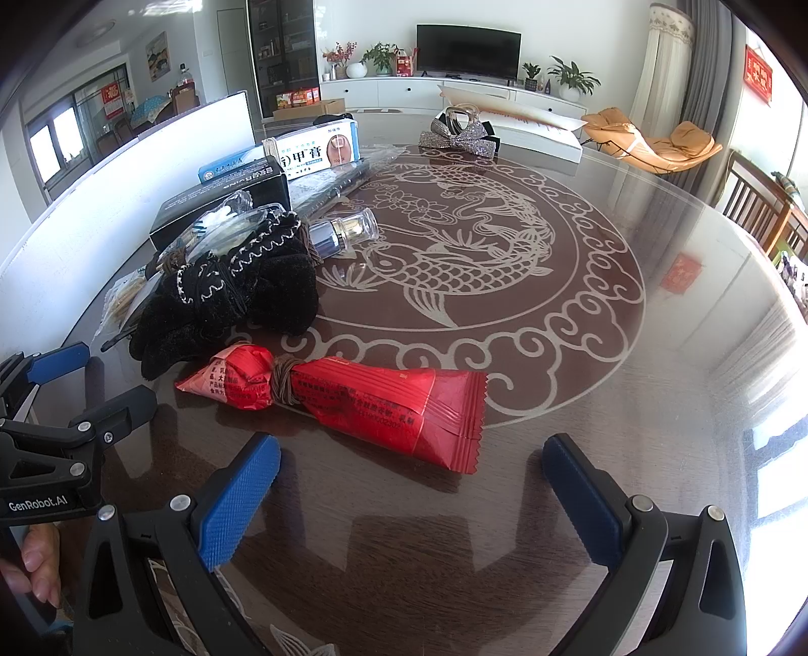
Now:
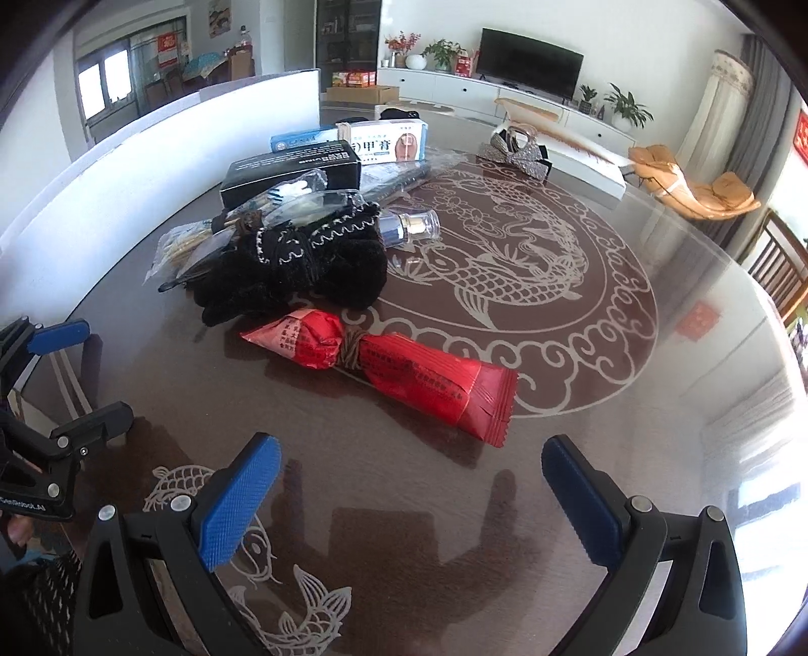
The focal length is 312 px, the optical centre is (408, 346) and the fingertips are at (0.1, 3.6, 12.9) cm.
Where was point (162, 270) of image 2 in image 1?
[106, 328]
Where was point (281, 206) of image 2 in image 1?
[204, 238]
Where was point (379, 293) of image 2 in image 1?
[316, 311]
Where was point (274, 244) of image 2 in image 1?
[194, 280]
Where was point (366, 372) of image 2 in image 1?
[306, 406]
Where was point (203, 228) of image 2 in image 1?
[138, 277]
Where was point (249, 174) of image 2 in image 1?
[176, 211]
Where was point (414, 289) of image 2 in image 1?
[359, 299]
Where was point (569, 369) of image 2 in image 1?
[551, 356]
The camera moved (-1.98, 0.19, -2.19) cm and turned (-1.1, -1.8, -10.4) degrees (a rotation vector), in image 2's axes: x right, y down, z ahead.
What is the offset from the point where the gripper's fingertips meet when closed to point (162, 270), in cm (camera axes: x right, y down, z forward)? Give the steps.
Match in image 1: (106, 328)
Lens distortion: too large to triangulate
Estimated depth: about 15.2 cm
Right of the camera: about -16.1 cm
Down from the camera: about -5.0 cm
Offset = (right, down, depth) - fingertips = (-16.1, -5.0, 15.2) - (0.1, 3.6, 12.9) = (-16.2, -8.6, 2.3) cm
Is that point where the fingertips would close? no
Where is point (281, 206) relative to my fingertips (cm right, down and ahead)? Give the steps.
Match in image 1: (204, 238)
Lens distortion: too large to triangulate
Estimated depth: about 16.4 cm
Right of the camera: about -7.8 cm
Down from the camera: about -8.5 cm
Offset = (right, down, depth) - fingertips = (-7.8, -8.5, 16.4) - (0.1, 3.6, 12.9) = (-7.9, -12.1, 3.5) cm
Is that point where the fingertips would close? no
